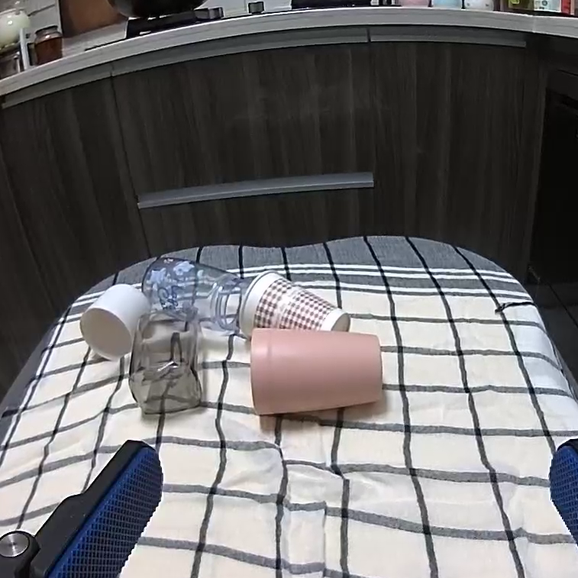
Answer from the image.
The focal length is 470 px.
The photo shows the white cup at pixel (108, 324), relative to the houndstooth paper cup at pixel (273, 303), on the left.
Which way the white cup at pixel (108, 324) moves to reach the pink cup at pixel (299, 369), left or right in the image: right.
